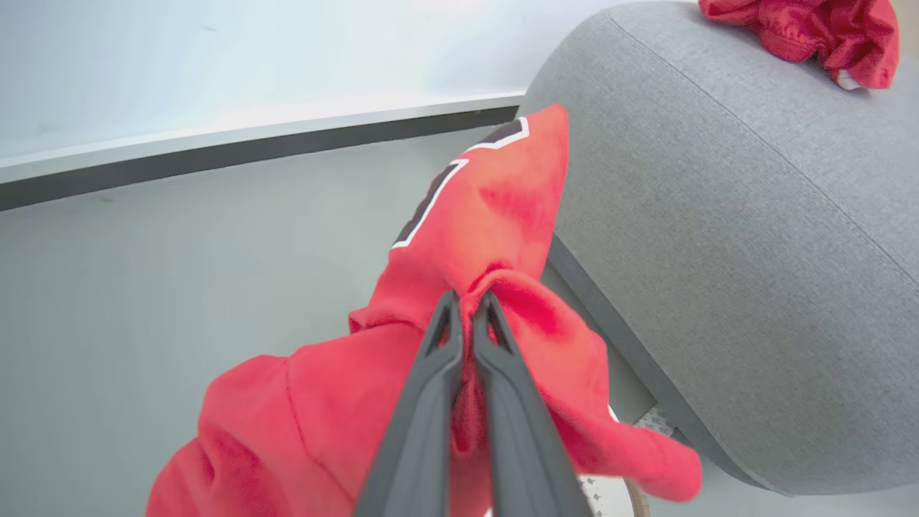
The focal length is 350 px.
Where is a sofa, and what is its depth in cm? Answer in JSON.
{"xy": [719, 252], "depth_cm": 31.5}
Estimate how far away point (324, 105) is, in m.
0.55
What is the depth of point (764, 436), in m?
0.33
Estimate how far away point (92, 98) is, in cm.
38.3
